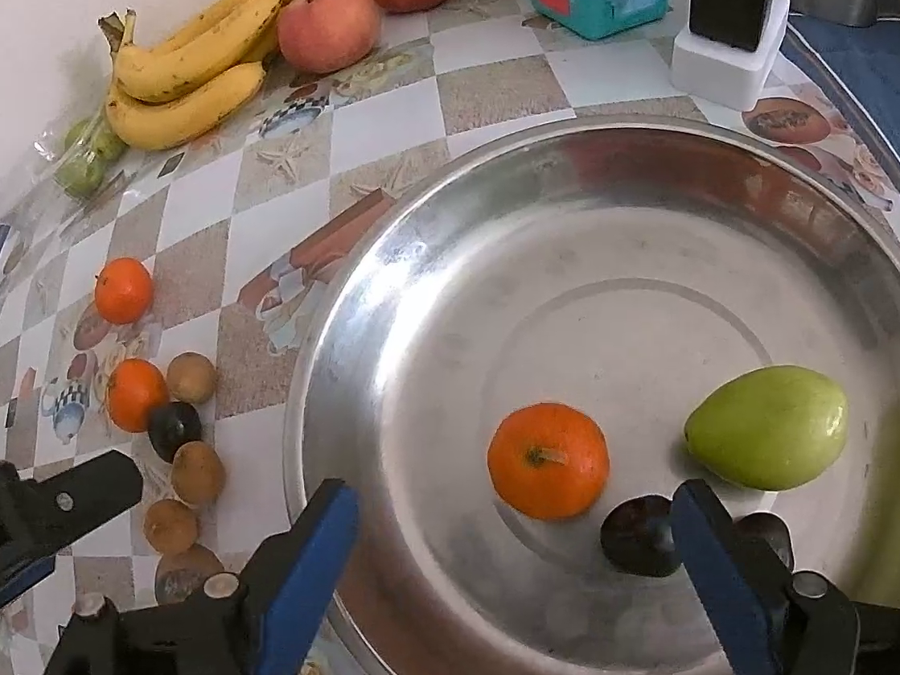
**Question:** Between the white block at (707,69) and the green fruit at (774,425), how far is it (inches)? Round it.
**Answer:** 7 inches

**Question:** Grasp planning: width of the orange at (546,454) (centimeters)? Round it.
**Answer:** 4 centimeters

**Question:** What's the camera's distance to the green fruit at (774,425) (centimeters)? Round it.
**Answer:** 12 centimeters

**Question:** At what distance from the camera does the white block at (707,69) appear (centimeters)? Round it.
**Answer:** 20 centimeters

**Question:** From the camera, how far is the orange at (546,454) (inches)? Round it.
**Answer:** 5 inches

